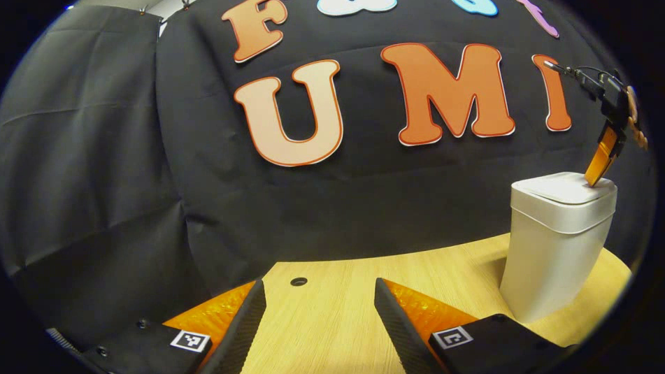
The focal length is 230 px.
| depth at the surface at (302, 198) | 66.6cm. |
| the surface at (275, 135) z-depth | 60.6cm. |
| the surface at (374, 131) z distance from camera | 57.4cm. |
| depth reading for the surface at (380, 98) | 54.4cm. |
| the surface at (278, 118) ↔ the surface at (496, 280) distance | 78.3cm. |
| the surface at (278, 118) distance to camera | 59.1cm. |
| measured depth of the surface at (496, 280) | 41.8cm. |
